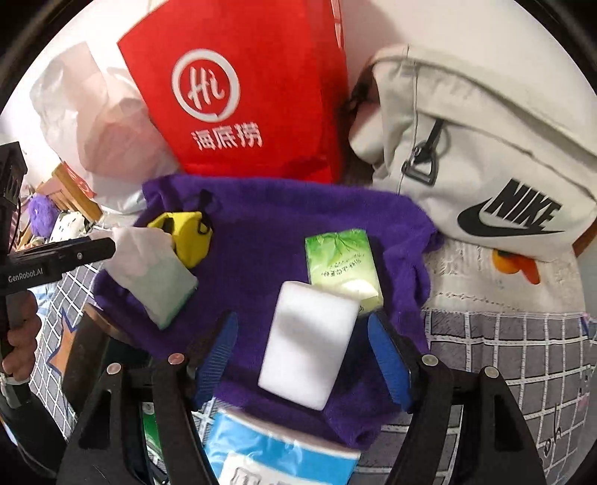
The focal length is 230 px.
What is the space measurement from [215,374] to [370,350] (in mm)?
117

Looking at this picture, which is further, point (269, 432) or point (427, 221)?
point (427, 221)

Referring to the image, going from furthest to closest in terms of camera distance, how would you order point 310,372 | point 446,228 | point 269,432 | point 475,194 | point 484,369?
1. point 446,228
2. point 475,194
3. point 310,372
4. point 269,432
5. point 484,369

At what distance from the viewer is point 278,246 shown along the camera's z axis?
0.233 metres

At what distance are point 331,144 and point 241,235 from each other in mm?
136

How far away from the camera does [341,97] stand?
0.197m

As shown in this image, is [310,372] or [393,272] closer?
[310,372]

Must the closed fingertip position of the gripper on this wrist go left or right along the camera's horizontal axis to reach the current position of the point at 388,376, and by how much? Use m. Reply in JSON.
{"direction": "right", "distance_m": 0.035}

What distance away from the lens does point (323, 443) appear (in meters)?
0.094

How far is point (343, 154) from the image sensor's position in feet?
0.802

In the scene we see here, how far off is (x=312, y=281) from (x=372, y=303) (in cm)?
5.2

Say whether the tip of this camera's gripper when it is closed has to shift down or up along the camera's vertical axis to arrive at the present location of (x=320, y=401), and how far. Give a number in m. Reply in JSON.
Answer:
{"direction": "down", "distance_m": 0.059}

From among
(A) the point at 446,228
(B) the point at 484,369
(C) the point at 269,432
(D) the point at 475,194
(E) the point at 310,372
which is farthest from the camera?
(A) the point at 446,228

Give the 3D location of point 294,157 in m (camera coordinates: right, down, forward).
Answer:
(-0.009, -0.098, 0.219)

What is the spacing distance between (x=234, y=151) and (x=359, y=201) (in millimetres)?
147

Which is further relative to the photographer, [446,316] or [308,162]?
[308,162]

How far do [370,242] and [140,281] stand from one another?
0.235 metres

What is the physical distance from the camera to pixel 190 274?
0.703 ft

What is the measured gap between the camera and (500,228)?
0.526ft

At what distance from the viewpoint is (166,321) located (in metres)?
0.195

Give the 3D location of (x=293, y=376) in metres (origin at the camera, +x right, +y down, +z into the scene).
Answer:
(-0.006, 0.077, 0.131)

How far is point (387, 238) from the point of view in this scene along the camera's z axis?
19.3 centimetres

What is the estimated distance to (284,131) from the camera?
19.6 centimetres

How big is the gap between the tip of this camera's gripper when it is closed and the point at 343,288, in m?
0.051

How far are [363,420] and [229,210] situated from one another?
0.255 m

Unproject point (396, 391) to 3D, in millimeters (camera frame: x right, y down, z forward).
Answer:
(36, 53, 72)

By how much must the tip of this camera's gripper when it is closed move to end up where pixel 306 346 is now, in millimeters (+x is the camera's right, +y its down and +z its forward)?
(1, 20, 4)
